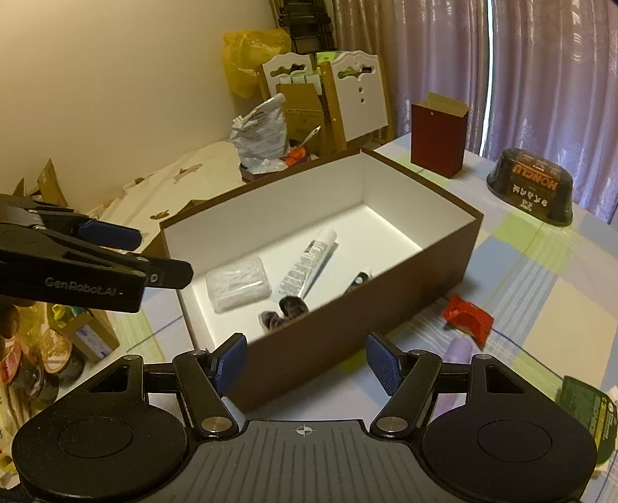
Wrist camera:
- sensor-to-wrapper at column 467, row 316 distance: 0.317 m.
- estimated depth of the surface at column 525, row 90: 0.998 m.
- the surface at column 342, row 273 camera depth: 0.423 m.
